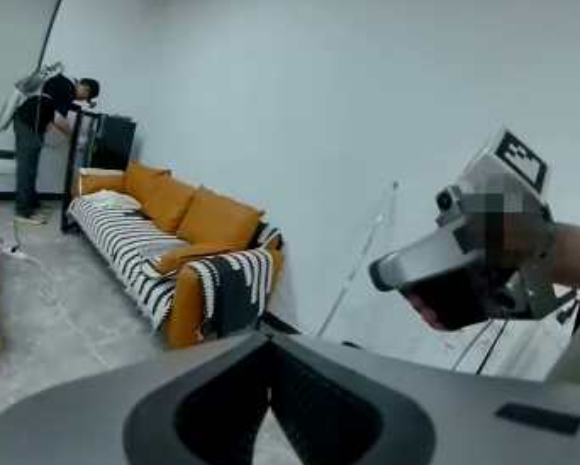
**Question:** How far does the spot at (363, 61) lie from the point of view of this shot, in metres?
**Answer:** around 1.202 m

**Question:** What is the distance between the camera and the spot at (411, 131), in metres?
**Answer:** around 1.136 m

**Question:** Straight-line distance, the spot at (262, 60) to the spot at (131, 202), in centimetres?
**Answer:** around 140.9 cm

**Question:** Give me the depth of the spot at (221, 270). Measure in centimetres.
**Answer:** around 102.6 cm

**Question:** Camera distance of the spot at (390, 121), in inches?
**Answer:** around 46.4 in

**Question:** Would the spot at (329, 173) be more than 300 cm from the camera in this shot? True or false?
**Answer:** false

